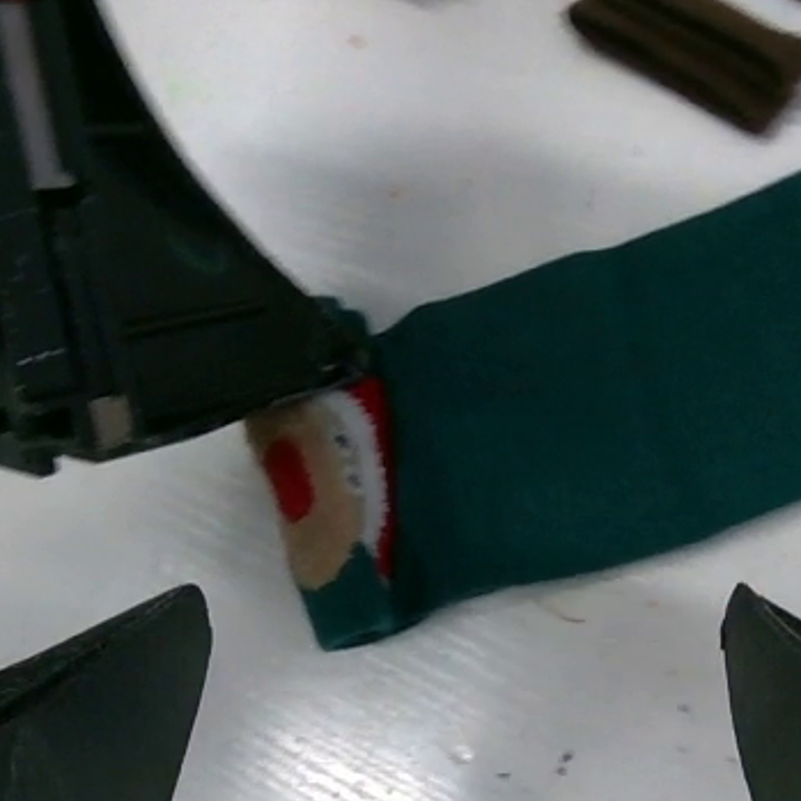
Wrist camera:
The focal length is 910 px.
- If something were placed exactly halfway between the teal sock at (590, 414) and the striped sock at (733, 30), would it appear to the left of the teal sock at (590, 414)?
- No.
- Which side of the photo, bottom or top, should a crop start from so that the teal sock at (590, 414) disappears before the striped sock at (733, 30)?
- Bottom.
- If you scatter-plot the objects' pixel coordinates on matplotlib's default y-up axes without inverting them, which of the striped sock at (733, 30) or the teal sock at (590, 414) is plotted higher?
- The teal sock.
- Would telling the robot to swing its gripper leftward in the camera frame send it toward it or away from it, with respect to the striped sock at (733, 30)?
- Away from it.
